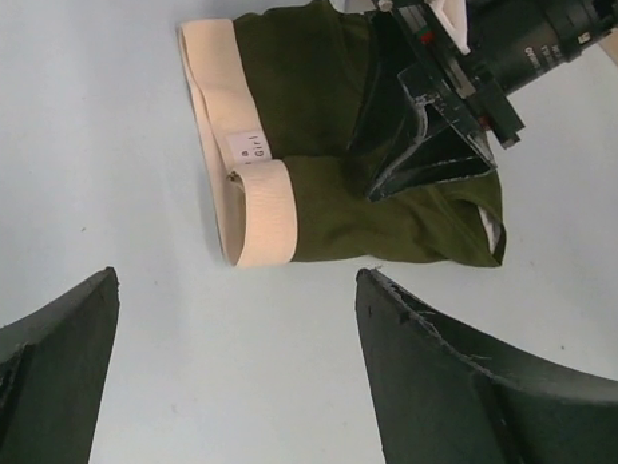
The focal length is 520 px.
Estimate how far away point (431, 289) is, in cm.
39.3
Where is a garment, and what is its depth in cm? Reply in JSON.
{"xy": [277, 75], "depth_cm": 37.5}
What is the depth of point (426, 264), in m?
0.40
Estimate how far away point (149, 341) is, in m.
0.32
